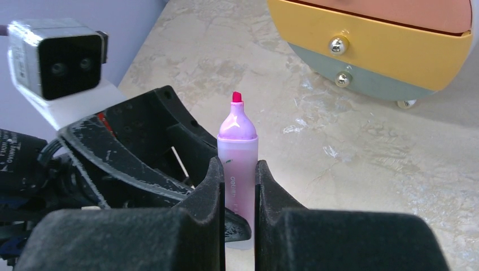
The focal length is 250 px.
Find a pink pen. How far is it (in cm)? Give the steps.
Position in the image: (236, 135)
Edge pixels: (237, 92), (237, 213)
Span in the image = 213 - 92 = 121 px
Actual span ≈ 6.9 cm
Depth = focal length * actual span / span in the image = 250 * 6.9 / 121 = 14.3 cm
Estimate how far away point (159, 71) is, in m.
0.636
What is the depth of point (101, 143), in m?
0.144
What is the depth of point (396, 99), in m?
0.321
